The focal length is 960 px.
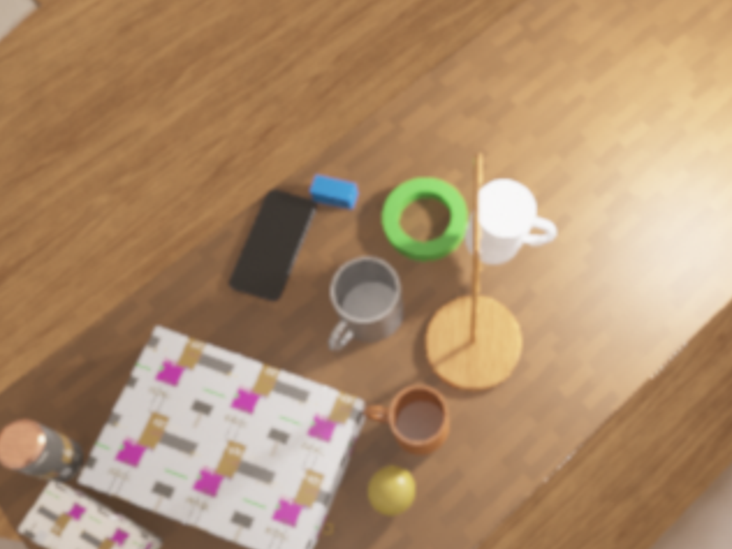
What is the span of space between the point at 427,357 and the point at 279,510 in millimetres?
260

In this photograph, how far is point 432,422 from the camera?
125.1cm

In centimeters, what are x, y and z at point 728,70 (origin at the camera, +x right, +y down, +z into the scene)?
(54.7, -30.6, 138.3)

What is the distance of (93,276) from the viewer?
2273mm

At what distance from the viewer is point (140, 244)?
2.290 metres

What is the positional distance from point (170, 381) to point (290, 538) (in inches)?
9.64

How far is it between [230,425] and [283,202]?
320 millimetres

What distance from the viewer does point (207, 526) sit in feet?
3.888

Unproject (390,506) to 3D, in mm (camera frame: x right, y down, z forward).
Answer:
(31, 273, 1179)

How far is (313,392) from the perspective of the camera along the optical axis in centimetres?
122.5

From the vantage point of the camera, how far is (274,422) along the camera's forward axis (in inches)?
47.93

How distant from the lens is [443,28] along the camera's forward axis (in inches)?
95.11

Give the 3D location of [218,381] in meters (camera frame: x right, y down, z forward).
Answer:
(-0.179, 0.129, 1.241)

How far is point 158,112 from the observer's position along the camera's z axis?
2.403 m

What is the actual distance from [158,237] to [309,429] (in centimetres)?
118.7

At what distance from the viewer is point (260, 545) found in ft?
3.846
